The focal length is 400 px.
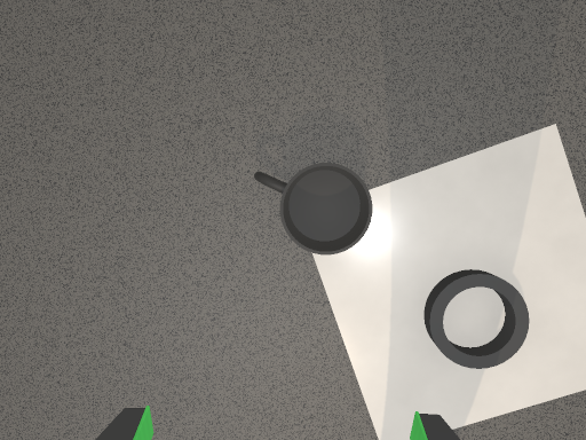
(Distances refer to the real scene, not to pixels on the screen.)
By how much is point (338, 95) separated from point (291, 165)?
3.67 inches

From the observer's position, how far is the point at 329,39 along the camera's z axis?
442 millimetres

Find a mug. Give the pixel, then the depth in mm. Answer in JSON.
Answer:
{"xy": [323, 206], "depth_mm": 450}

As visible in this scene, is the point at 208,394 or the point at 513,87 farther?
the point at 208,394

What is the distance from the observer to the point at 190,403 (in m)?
0.483

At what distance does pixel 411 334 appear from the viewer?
0.459 meters

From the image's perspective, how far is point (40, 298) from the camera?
0.485 meters

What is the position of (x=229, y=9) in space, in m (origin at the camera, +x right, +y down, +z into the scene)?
(-0.071, -0.234, 0.446)

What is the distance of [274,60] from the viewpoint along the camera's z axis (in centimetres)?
44.7

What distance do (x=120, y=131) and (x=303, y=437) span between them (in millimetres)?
420

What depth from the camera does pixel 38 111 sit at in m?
0.468

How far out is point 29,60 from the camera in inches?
18.25

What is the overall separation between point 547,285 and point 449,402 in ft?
0.567

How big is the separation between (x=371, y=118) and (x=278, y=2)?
0.164 metres

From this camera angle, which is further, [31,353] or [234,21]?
[31,353]

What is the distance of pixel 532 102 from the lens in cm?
43.4

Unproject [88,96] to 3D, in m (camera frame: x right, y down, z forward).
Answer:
(-0.236, -0.142, 0.463)
